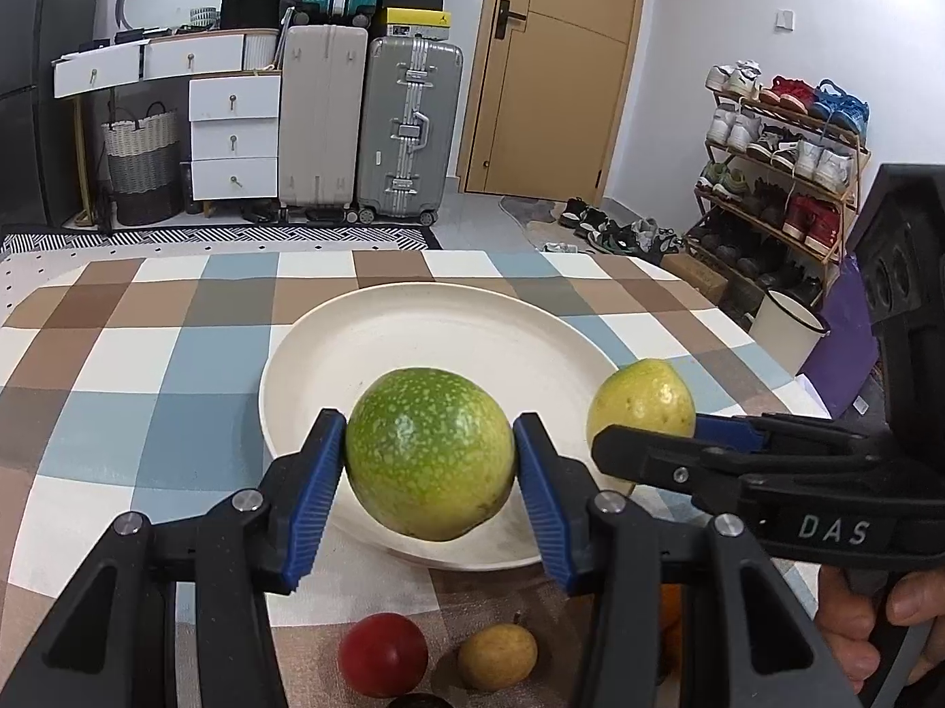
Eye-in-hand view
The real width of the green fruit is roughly 4.4cm.
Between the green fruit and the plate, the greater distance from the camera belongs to the plate.
